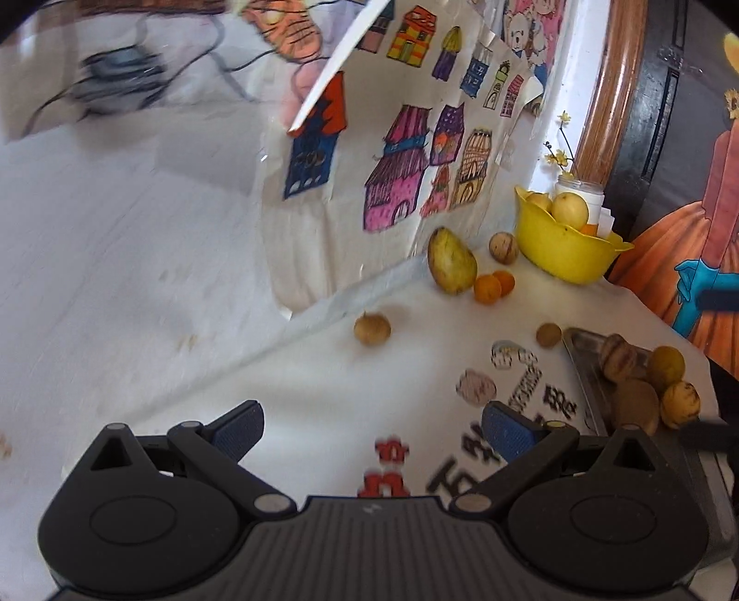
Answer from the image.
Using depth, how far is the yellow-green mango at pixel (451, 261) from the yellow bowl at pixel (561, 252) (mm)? 214
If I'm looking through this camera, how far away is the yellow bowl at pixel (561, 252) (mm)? 436
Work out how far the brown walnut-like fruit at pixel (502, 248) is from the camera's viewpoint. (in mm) 471
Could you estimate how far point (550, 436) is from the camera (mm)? 83
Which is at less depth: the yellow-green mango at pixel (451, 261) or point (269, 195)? point (269, 195)
